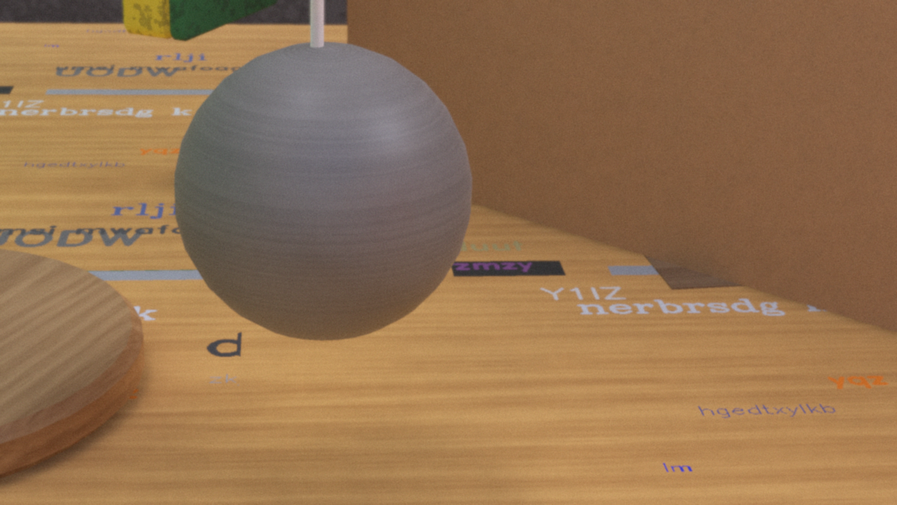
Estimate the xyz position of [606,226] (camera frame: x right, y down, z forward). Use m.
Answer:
(0.054, -0.009, 0.531)

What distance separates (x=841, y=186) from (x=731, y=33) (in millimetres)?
58

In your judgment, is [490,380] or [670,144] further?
[670,144]

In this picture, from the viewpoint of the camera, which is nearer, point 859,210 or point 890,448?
point 890,448

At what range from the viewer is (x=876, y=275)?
1.549ft

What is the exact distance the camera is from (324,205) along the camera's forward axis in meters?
0.319

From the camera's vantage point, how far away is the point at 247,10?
1.889 feet

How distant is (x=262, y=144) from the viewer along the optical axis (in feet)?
1.052

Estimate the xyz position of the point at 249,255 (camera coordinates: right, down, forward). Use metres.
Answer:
(-0.041, 0.001, 0.324)

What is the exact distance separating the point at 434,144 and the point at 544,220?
219mm

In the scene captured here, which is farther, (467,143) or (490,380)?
(467,143)

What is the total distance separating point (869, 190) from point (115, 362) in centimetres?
22.5

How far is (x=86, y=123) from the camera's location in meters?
0.643

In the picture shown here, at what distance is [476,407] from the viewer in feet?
1.378

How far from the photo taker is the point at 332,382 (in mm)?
431

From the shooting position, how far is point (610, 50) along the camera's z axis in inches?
20.10

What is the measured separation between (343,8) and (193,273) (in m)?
3.544
